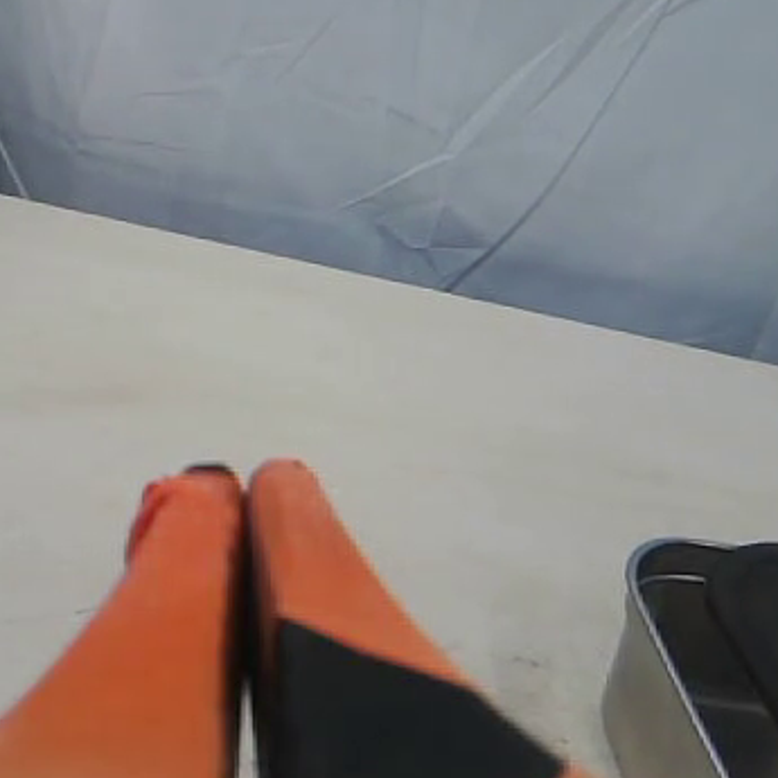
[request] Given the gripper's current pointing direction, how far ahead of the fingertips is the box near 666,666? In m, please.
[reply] About 0.189 meters, forward only.
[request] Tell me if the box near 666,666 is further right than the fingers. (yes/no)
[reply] yes
